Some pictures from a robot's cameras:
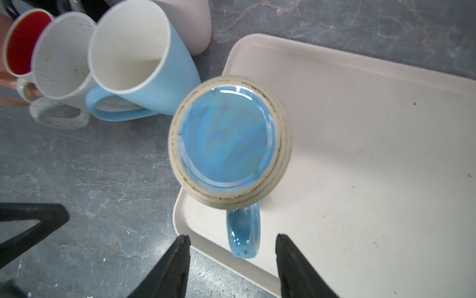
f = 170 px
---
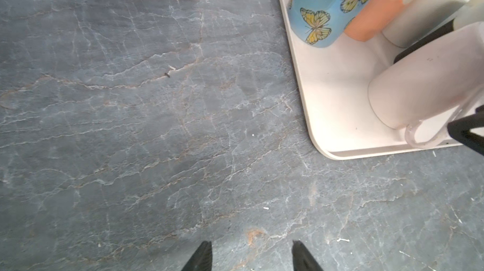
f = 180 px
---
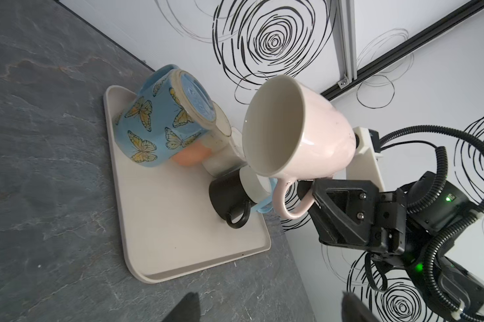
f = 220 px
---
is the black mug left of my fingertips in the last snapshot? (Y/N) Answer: Y
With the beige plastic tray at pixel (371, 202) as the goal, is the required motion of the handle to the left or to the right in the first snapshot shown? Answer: right
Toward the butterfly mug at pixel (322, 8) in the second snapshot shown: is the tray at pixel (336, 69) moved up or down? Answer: up
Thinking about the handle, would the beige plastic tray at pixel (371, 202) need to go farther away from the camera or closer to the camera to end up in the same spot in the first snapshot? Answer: closer
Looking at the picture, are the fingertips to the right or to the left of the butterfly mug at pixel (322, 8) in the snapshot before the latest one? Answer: left
